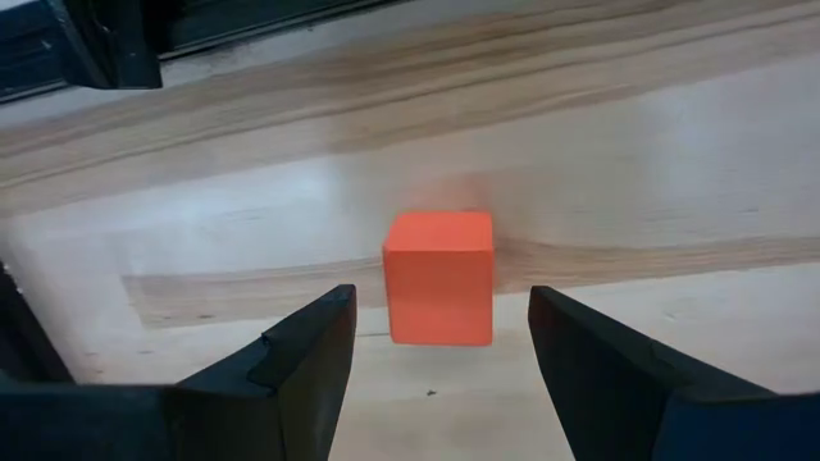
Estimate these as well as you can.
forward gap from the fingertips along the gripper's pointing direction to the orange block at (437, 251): 0.7 cm
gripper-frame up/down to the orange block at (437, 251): 1.3 cm up
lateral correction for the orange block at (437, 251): 0.4 cm to the left
